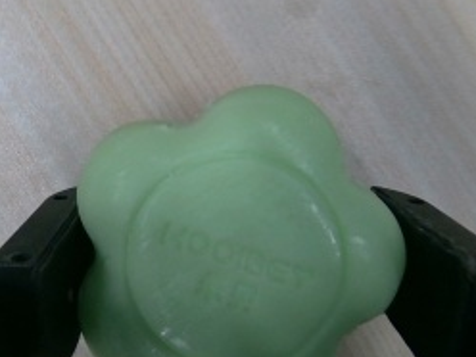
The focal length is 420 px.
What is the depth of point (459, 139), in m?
0.113
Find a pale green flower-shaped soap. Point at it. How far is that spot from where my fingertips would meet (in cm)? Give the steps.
Where the fingertips would meet: pixel (222, 204), depth: about 11.2 cm
Pale green flower-shaped soap: pixel (250, 261), depth: about 6.7 cm
Ahead = object depth - fingertip depth = 6.7 - 11.2 = -4.5 cm
Right of the fingertips: about 0.1 cm
Down from the fingertips: about 0.7 cm
Straight-line distance = sqrt(ahead^2 + right^2 + down^2) = sqrt((-4.5)^2 + 0.1^2 + 0.7^2) = 4.6 cm
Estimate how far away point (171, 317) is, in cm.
7.0
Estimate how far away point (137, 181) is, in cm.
7.1
